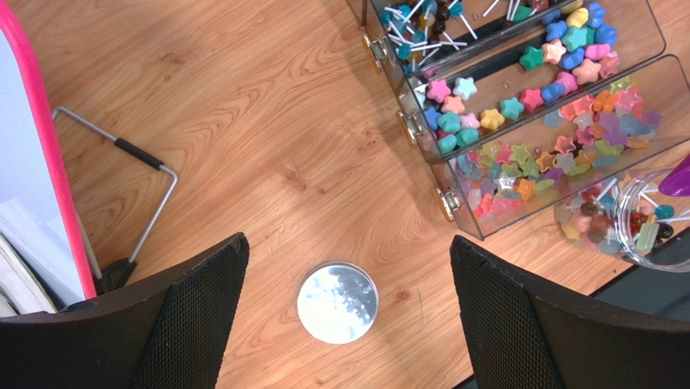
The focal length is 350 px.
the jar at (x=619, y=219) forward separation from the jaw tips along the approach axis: 9.2 cm
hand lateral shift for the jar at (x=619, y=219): 22.5 cm to the right
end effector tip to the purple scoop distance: 29.0 cm
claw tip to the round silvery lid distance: 23.3 cm
